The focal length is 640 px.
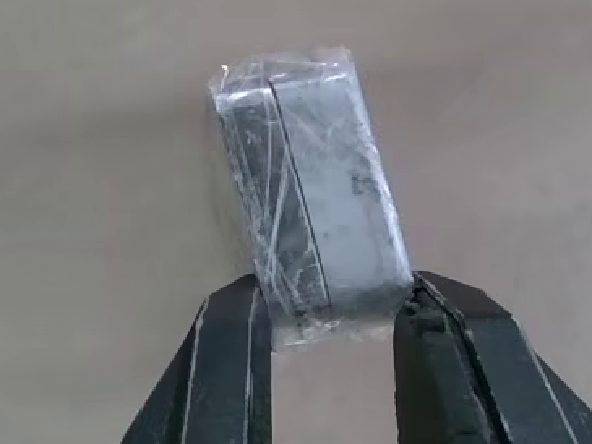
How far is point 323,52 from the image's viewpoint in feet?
0.347

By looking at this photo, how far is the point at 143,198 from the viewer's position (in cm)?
12.7

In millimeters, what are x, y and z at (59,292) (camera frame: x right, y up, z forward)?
(-46, -14, 122)

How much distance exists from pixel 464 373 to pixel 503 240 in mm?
71

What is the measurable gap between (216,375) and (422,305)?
0.103 ft

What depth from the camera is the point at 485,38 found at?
0.143 m

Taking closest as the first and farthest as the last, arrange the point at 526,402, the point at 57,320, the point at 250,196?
the point at 526,402 < the point at 250,196 < the point at 57,320

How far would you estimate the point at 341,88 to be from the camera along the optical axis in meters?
0.100

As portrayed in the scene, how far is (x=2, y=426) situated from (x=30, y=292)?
0.026 meters

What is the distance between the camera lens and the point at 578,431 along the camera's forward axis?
0.063 metres

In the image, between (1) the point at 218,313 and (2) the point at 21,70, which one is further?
(2) the point at 21,70

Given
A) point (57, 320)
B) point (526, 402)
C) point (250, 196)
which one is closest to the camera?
point (526, 402)

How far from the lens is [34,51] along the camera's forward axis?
0.133 metres

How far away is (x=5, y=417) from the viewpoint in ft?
0.383

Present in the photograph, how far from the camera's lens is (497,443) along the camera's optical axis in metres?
0.062

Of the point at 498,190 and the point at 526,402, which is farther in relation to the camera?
the point at 498,190

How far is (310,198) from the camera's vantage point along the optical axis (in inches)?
3.73

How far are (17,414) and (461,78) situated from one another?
0.370 ft

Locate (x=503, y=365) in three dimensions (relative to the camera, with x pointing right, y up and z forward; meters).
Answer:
(0.022, -0.015, 0.069)

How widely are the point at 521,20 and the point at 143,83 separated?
0.084 m

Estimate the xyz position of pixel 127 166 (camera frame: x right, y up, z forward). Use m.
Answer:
(-0.034, 0.011, 0.129)

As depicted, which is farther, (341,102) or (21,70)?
(21,70)
